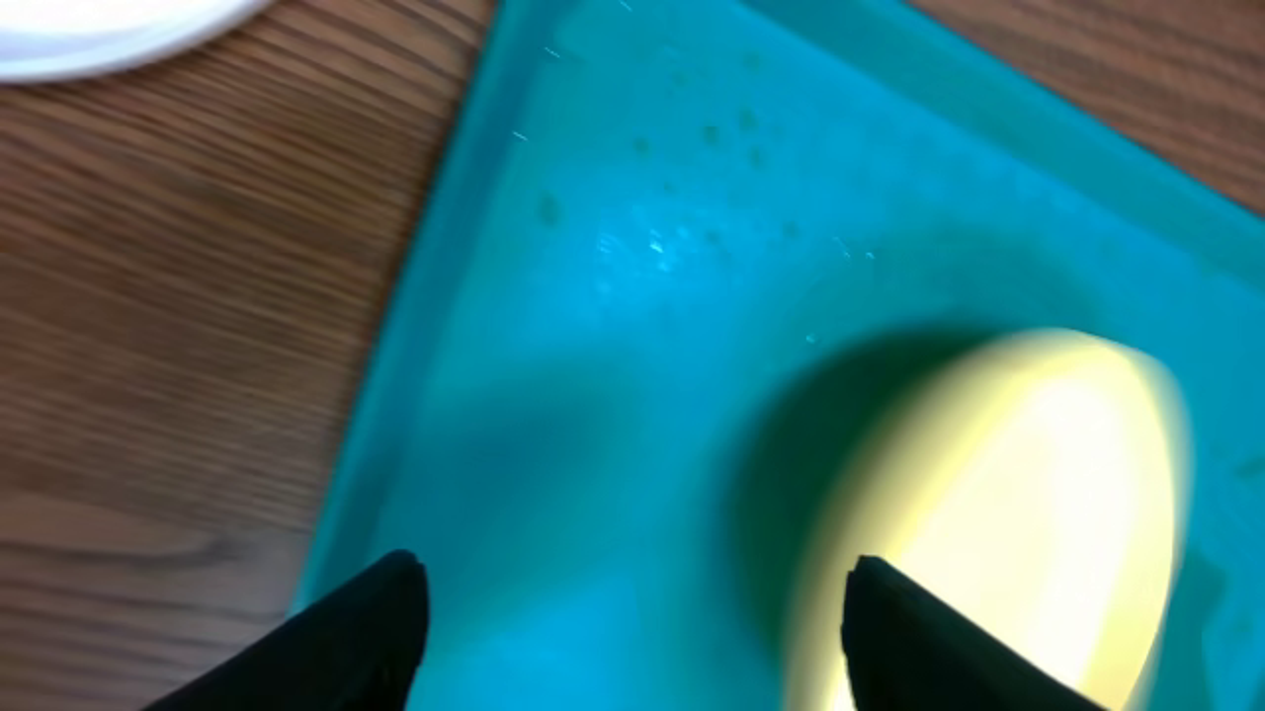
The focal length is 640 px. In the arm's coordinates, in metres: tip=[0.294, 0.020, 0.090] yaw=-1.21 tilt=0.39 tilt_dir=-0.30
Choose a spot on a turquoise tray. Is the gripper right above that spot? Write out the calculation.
Turquoise tray: at (771, 198)
Where the gripper would land: (550, 423)
Gap right in the picture ≈ 0.066 m
Gap up in the picture ≈ 0.066 m
Picture right, in the arm's axes = (cos(yaw), sin(yaw)) = (cos(-1.21), sin(-1.21)) = (0.353, -0.936)
Picture up, in the arm's axes = (-sin(yaw), cos(yaw)) = (0.936, 0.353)
Move = gap right × picture right + gap up × picture up = 0.066 × (0.353, -0.936) + 0.066 × (0.936, 0.353) = (0.085, -0.038) m
Target = tip + move = (0.294, 0.020) + (0.085, -0.038) = (0.379, -0.018) m
Length of the move = √(0.085² + (-0.038)²) = 0.093 m
Lined up (within 0.02 m)? 0.093 ≥ 0.02, so no
